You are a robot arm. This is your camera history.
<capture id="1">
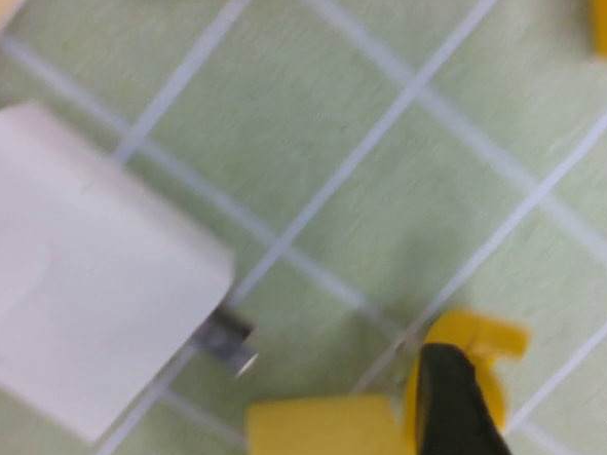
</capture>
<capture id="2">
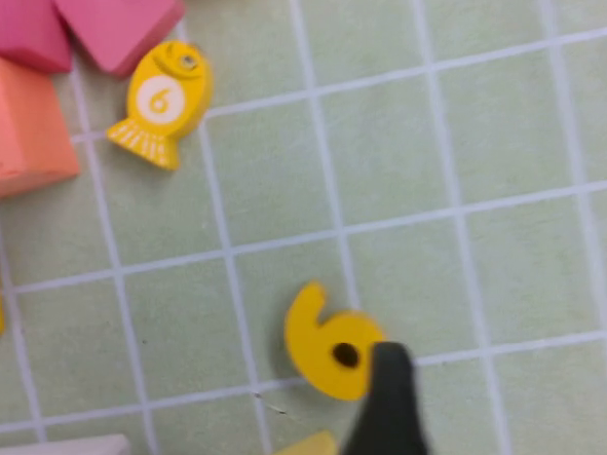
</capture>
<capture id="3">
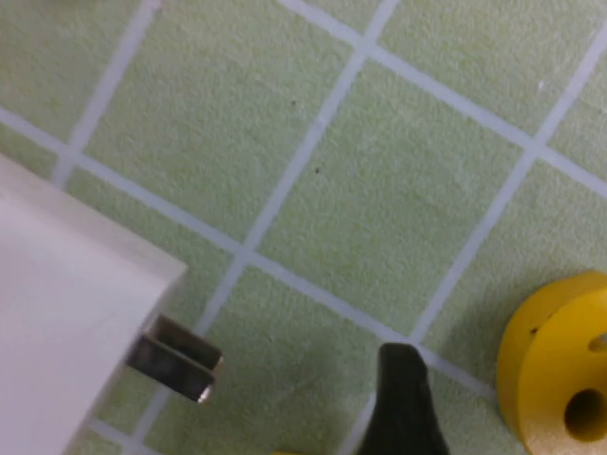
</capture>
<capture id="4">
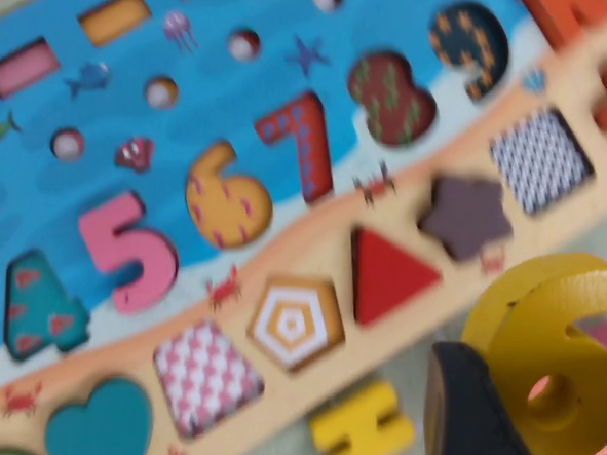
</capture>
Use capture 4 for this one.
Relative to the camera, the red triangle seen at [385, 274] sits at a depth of 0.231 m.
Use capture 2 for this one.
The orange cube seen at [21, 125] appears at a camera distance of 0.184 m.
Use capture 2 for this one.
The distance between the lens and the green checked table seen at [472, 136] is 0.199 m.
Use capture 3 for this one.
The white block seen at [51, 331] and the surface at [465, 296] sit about 0.076 m from each other.
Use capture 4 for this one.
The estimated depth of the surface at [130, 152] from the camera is 0.228 m.
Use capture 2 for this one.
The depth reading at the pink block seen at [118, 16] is 0.198 m.
